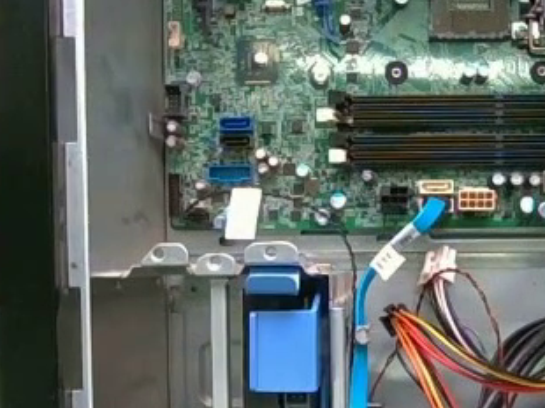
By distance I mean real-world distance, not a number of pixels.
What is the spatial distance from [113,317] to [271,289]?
4.50 inches

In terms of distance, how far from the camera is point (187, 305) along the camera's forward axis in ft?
1.281

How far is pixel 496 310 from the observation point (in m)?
0.360

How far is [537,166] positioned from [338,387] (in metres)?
0.184

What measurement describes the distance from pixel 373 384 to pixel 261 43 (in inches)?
7.51

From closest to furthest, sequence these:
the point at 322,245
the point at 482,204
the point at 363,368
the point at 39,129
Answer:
the point at 39,129, the point at 363,368, the point at 482,204, the point at 322,245

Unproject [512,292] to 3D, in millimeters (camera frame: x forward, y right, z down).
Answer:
(360, 129, 47)

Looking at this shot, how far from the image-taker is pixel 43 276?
222 mm

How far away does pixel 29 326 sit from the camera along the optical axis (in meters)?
0.221

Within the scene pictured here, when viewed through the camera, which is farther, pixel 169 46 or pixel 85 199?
pixel 169 46

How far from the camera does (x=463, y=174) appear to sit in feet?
1.173

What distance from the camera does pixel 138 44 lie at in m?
0.358

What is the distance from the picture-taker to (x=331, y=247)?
37.0cm

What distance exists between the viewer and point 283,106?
37.6 cm

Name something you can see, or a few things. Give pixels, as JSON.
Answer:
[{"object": "blue data cable", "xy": [359, 366]}]

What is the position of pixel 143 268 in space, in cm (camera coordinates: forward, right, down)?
(23.8, -4.2, 2.2)

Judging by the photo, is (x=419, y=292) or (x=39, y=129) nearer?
(x=39, y=129)

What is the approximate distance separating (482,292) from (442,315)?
3.7cm
